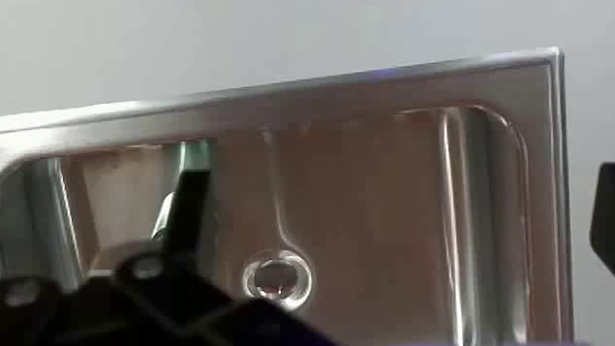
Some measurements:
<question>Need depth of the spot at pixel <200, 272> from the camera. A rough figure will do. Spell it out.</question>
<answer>Thirteen centimetres.</answer>
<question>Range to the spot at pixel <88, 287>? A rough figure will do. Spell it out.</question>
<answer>Twelve centimetres.</answer>
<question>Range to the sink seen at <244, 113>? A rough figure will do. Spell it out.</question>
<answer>Fifty-two centimetres.</answer>
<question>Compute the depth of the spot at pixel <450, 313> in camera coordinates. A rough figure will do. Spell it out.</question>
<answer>Seventy centimetres.</answer>
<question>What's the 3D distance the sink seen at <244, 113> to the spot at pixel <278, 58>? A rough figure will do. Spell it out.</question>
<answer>Five centimetres.</answer>
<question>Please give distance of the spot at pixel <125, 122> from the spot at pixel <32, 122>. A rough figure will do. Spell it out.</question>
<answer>Seven centimetres.</answer>
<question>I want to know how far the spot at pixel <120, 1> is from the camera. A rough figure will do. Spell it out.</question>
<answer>Forty-nine centimetres.</answer>
